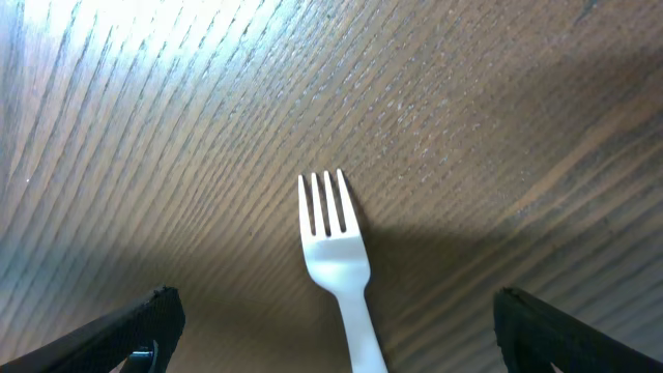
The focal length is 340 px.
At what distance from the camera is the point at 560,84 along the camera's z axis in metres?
0.110

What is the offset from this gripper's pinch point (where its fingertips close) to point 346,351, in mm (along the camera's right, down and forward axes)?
(7, 50, 76)

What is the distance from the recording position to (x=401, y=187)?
131mm

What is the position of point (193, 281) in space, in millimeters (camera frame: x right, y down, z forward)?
(-69, 46, 166)

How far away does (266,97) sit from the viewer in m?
0.124

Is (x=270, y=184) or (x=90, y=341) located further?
(x=270, y=184)

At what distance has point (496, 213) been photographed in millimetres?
131

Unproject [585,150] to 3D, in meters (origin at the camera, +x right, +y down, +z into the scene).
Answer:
(0.088, -0.013, 0.117)

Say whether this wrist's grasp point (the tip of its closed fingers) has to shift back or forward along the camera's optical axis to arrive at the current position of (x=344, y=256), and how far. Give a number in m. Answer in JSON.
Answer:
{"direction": "forward", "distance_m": 0.041}

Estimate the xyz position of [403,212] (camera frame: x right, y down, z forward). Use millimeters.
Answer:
(28, 10, 136)

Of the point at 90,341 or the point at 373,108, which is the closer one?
the point at 90,341

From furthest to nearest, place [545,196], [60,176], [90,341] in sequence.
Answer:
1. [60,176]
2. [545,196]
3. [90,341]

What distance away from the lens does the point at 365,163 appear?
129mm

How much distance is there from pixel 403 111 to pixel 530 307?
0.237 ft

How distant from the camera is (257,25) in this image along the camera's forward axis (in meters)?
0.114

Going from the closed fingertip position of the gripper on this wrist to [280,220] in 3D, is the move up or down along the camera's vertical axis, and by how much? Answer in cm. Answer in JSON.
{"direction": "up", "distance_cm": 2.0}

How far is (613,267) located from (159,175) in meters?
0.191

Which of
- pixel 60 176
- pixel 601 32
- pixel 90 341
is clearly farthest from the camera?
pixel 60 176

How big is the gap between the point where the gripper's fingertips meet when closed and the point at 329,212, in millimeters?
46

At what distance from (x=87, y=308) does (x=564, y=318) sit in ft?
0.726

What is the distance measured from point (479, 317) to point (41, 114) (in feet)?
0.685

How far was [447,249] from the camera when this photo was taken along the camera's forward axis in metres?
0.139

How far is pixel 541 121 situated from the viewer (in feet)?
0.377

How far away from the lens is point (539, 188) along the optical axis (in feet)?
0.408

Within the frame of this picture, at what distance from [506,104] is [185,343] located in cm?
19.5

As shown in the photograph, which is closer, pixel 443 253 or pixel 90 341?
pixel 90 341

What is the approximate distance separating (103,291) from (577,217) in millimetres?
226
